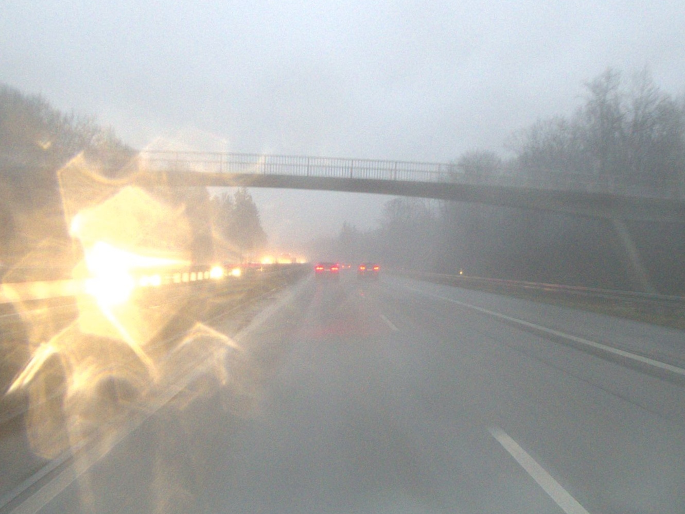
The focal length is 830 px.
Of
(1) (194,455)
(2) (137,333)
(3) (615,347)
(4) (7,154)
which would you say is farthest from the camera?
(4) (7,154)

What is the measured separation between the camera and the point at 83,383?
386 inches

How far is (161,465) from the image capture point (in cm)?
633

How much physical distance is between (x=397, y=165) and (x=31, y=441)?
1426 inches

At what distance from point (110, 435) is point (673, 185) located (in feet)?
132

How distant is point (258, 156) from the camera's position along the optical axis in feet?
138

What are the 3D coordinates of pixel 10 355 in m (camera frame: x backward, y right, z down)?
(-11.43, -4.55, 1.28)

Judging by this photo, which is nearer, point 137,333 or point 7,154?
point 137,333

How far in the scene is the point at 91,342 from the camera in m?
13.3

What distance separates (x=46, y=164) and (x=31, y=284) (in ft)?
109

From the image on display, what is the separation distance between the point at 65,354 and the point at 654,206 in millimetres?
38087

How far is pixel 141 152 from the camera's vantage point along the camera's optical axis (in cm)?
4209

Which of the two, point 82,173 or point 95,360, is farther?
point 82,173

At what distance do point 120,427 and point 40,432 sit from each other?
68 centimetres

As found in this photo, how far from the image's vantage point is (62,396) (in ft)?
28.8

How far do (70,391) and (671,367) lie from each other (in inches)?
357

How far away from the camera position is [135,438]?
7570 mm

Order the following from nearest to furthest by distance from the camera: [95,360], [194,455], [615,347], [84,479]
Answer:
1. [84,479]
2. [194,455]
3. [95,360]
4. [615,347]

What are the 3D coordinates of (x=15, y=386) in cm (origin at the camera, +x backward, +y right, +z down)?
(-875, -342, 129)

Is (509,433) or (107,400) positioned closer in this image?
(509,433)

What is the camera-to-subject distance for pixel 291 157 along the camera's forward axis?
42227mm

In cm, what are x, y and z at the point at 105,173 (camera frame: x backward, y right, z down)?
(-4218, -1199, -400)

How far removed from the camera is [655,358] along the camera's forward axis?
46.4 feet
